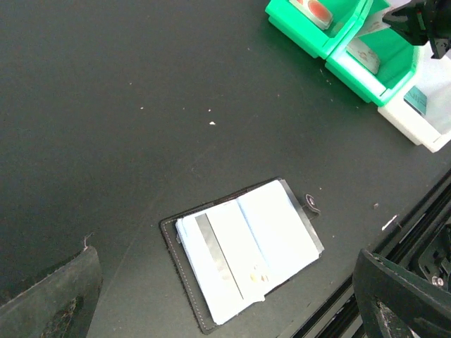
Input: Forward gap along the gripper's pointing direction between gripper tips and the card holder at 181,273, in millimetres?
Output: 106
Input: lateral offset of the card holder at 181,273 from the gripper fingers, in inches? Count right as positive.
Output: -1.6
